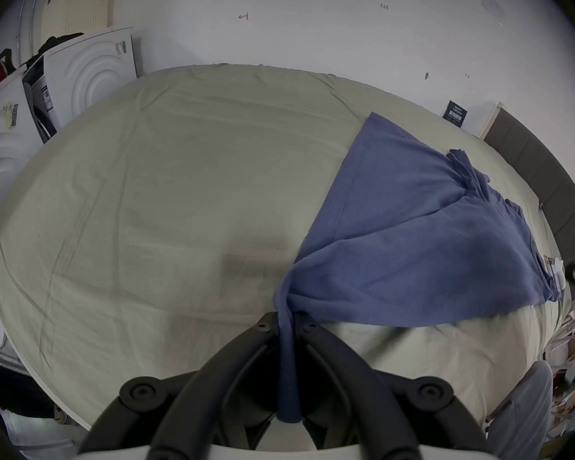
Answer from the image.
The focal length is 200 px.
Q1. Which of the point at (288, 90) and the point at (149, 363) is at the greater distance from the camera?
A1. point at (288, 90)

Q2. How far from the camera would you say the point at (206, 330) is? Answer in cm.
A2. 11.0

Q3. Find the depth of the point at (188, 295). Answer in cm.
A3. 12.0

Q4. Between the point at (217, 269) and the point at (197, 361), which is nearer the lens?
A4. point at (197, 361)

